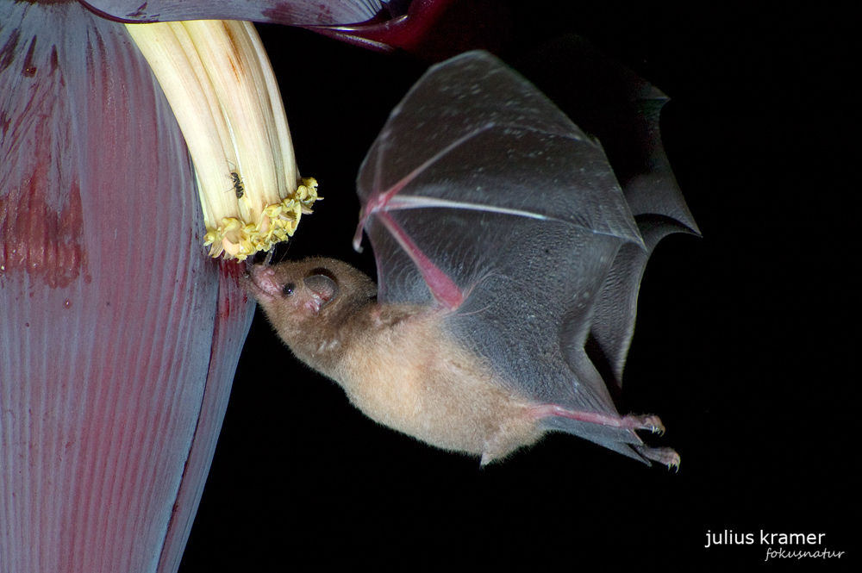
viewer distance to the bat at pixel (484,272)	181 mm
